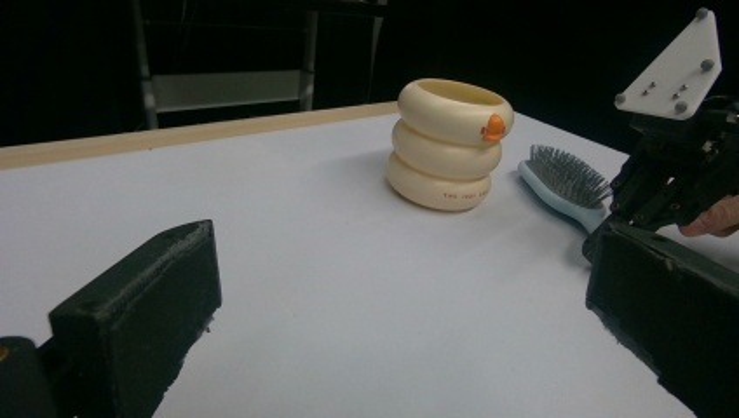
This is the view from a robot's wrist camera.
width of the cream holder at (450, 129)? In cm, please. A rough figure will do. 9 cm
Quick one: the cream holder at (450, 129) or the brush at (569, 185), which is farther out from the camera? The brush
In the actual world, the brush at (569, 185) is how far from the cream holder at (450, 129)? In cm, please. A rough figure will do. 16 cm
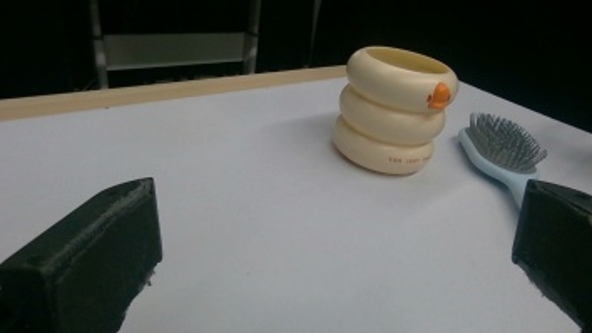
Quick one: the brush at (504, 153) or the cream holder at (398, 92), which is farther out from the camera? The brush
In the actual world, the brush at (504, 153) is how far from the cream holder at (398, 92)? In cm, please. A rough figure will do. 16 cm
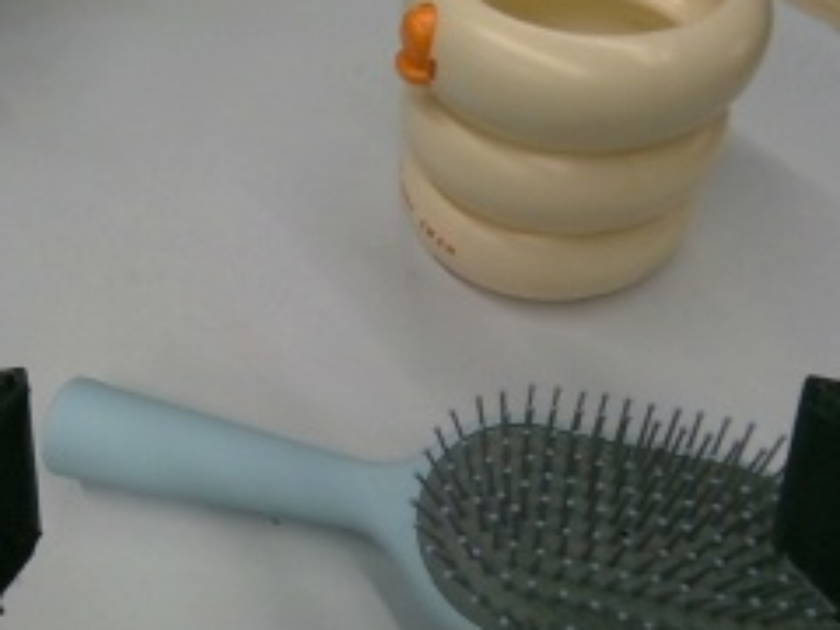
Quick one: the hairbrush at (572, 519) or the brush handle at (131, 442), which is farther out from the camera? The brush handle
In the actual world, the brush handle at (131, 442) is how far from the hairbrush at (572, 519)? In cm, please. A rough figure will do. 12 cm
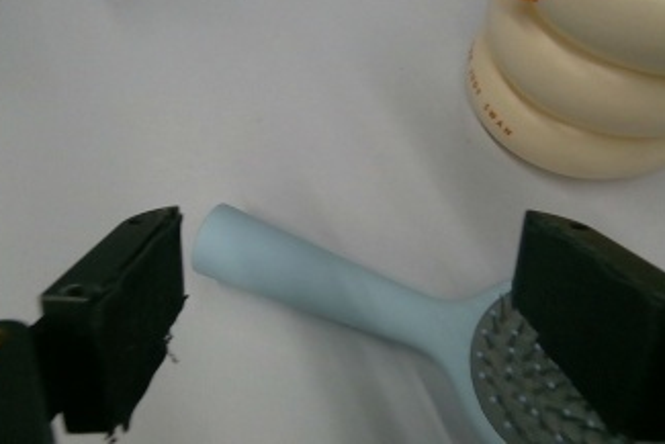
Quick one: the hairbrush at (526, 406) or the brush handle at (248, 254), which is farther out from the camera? The brush handle
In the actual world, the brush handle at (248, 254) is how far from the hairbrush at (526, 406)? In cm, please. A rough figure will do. 11 cm
